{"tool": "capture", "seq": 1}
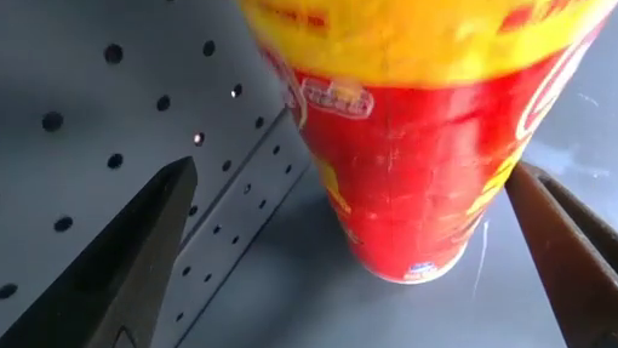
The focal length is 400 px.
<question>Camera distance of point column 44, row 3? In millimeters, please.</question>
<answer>Around 90 mm.</answer>
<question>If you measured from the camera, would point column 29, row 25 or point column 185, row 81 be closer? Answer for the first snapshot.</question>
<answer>Point column 29, row 25.</answer>
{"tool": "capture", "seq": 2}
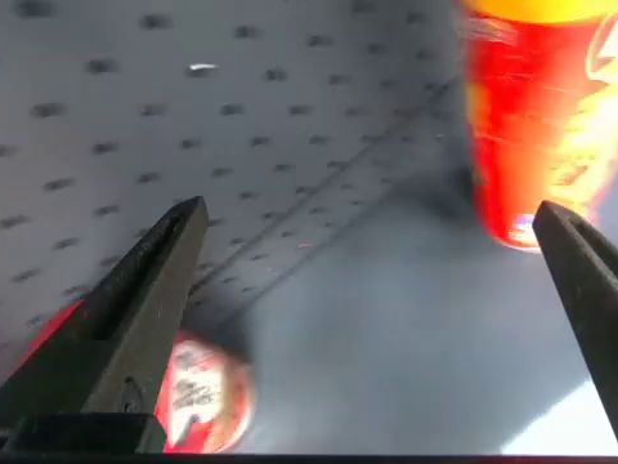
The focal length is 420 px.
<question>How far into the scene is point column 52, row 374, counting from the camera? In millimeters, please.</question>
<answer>Around 73 mm.</answer>
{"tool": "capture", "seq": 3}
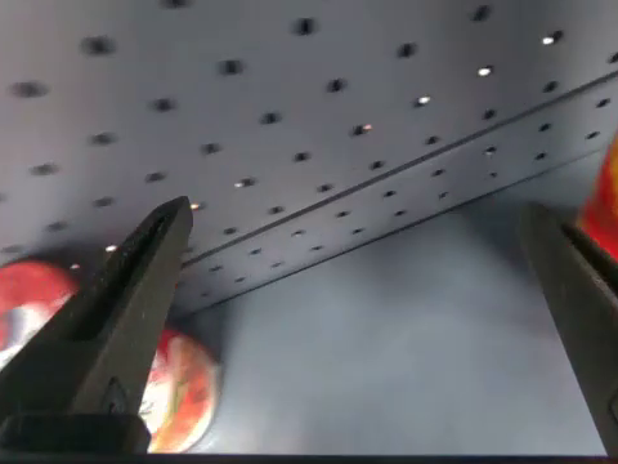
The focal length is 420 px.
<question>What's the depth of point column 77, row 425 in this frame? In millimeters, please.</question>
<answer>Around 63 mm.</answer>
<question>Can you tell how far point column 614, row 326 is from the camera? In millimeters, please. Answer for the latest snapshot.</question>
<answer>Around 83 mm.</answer>
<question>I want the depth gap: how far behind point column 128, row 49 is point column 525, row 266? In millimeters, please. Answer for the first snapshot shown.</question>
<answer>Around 82 mm.</answer>
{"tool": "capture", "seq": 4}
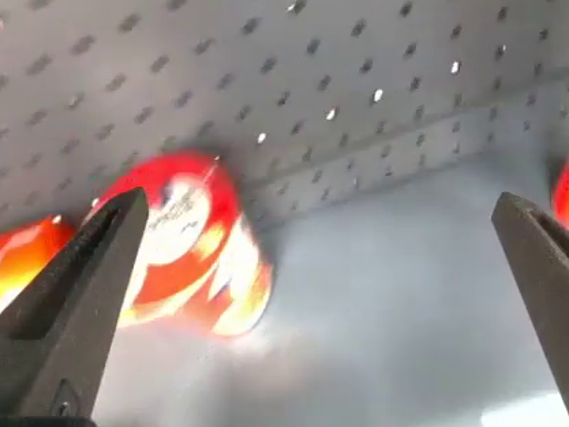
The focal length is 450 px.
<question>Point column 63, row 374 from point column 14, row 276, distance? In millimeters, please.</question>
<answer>Around 238 mm.</answer>
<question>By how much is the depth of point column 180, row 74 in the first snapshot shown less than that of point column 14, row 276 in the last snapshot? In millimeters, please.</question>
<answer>147 mm.</answer>
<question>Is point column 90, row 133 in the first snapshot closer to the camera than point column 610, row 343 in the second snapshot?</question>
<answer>No.</answer>
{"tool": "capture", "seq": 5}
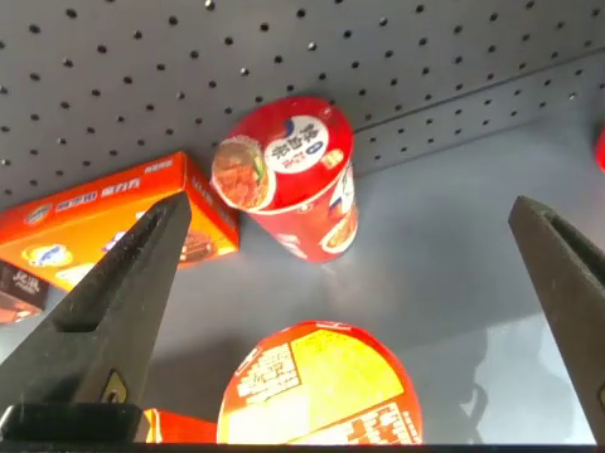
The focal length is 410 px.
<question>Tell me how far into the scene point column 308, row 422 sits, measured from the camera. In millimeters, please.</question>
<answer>Around 183 mm.</answer>
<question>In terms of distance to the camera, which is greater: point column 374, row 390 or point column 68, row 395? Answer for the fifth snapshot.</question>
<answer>Point column 374, row 390.</answer>
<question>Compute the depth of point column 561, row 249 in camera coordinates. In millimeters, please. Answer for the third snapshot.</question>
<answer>Around 102 mm.</answer>
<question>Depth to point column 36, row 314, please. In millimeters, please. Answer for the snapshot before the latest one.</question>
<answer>Around 82 mm.</answer>
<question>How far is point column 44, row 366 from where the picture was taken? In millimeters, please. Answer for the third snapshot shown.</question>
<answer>Around 72 mm.</answer>
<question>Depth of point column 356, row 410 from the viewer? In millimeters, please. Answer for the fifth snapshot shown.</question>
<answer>Around 180 mm.</answer>
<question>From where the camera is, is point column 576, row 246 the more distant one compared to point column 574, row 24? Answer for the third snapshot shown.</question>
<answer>No.</answer>
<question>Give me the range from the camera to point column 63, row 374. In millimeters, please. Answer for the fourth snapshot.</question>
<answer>Around 77 mm.</answer>
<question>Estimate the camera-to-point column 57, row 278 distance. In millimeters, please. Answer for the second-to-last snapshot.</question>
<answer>Around 88 mm.</answer>
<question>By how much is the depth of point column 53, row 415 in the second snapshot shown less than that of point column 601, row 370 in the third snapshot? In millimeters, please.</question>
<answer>20 mm.</answer>
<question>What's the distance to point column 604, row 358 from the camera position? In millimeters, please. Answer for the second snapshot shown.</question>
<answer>Around 88 mm.</answer>
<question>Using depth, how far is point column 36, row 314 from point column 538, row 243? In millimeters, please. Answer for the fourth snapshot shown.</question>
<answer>Around 107 mm.</answer>
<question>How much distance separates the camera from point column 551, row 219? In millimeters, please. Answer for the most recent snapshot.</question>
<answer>Around 106 mm.</answer>
